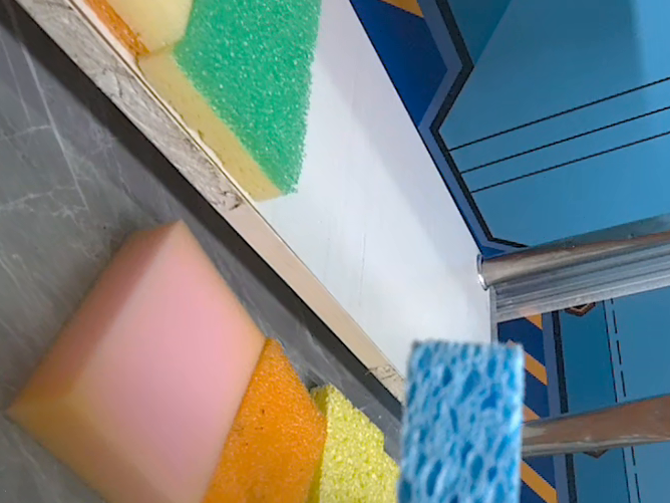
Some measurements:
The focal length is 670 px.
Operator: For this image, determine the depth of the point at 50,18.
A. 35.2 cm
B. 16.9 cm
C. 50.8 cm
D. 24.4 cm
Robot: D
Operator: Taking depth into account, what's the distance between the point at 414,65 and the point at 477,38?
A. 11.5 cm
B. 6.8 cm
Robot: B
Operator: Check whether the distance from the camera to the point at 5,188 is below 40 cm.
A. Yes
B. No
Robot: A
